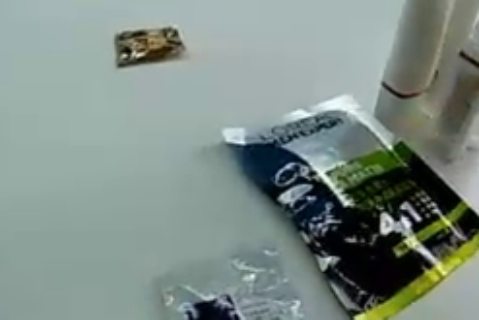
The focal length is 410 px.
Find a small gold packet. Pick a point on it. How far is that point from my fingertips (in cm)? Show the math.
Where the fingertips would meet: at (226, 319), depth ~ 12.4 cm
Small gold packet: at (152, 45), depth ~ 37.2 cm
Ahead = object depth - fingertip depth = 37.2 - 12.4 = 24.8 cm
Right of the fingertips ~ -7.5 cm
Down from the fingertips ~ -16.0 cm
Total distance = sqrt(ahead**2 + right**2 + down**2) = sqrt(24.8**2 + (-7.5)**2 + (-16.0)**2) = 30.5 cm
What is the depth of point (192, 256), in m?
0.213
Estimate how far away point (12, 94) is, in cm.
31.3
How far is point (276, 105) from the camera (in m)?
0.313
